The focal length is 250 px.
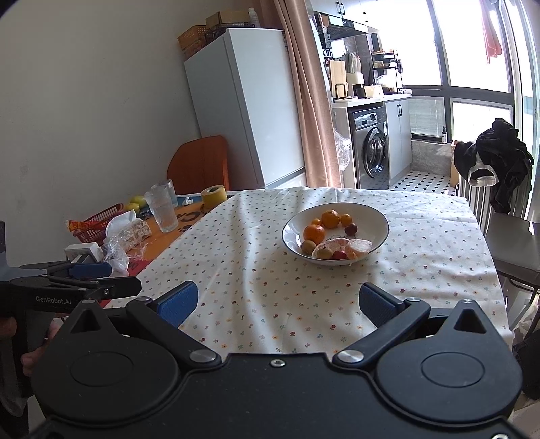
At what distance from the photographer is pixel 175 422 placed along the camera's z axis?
34 millimetres

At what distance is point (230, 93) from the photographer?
3.752 ft

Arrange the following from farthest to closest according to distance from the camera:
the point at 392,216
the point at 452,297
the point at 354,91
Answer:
the point at 354,91 > the point at 392,216 > the point at 452,297

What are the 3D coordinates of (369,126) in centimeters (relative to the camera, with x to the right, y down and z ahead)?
(73.5, -77.7, 182.4)

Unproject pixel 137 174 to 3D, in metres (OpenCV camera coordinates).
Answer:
(-0.839, -0.291, 1.322)

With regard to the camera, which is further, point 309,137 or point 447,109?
point 447,109

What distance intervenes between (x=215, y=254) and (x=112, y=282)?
349 millimetres

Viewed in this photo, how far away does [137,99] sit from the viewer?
1201mm

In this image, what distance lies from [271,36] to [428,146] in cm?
219.7

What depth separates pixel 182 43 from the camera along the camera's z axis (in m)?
1.199

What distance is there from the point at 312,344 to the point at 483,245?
14.84 inches

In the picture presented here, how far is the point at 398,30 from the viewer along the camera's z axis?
1988 mm

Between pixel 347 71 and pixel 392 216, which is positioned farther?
pixel 347 71

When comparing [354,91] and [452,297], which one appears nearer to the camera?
[452,297]

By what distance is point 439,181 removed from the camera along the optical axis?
88.43 inches

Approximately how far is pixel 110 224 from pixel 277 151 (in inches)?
36.90

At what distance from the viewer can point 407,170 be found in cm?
253.3

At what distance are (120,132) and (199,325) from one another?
1.332 metres

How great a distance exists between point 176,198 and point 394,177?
2.131 m

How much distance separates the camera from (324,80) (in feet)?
4.286

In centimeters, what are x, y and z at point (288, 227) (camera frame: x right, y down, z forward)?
(2.2, 0.9, 51.0)

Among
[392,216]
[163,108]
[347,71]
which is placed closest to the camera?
[392,216]

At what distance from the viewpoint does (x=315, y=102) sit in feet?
4.407
